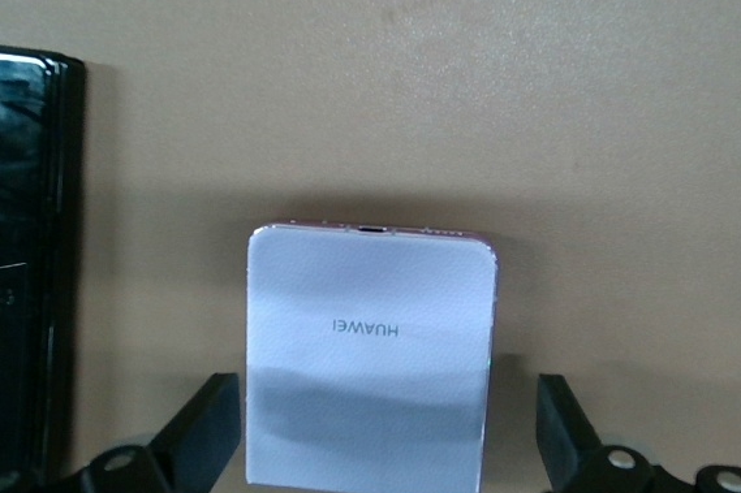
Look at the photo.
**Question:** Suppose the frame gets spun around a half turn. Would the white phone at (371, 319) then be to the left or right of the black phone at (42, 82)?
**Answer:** Left

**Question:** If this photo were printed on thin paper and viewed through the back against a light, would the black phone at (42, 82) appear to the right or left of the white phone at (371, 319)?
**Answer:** Right

